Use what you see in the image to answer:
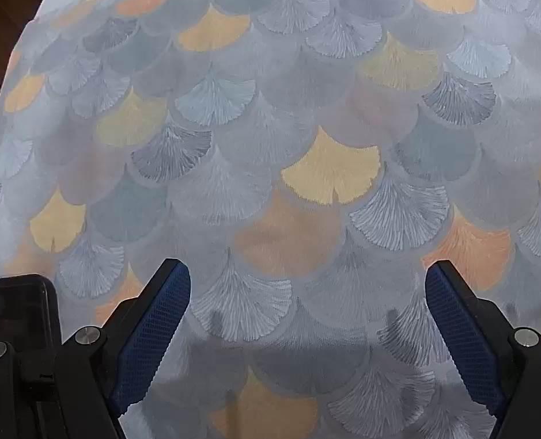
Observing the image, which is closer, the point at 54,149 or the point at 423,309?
the point at 423,309

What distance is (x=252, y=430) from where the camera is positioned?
6.70 inches

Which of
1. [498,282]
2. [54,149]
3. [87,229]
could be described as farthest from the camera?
[54,149]

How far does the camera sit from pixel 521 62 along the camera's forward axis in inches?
7.74

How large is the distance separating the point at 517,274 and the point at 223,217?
0.174 m

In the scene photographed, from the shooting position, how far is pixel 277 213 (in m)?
0.199

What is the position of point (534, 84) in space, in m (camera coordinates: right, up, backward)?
(0.192, 0.092, -0.191)

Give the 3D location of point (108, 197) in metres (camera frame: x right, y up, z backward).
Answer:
(-0.108, 0.012, -0.218)

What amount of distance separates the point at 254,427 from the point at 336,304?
3.29 inches

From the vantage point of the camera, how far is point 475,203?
181mm

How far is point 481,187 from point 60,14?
43.1 centimetres

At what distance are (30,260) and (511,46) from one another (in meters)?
0.397

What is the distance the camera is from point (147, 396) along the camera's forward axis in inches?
7.19

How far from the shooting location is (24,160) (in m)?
0.239

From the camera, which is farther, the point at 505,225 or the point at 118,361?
the point at 505,225

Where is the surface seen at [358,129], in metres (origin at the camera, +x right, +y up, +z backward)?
(0.053, 0.054, -0.204)

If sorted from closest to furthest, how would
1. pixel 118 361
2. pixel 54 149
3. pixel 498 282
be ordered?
pixel 118 361 → pixel 498 282 → pixel 54 149

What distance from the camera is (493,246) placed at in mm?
173

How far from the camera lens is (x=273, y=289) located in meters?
0.189

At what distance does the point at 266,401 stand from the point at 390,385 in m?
0.066

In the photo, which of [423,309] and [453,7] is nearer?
[423,309]

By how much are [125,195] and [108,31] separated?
164mm

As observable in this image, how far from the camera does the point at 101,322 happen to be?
0.198 meters
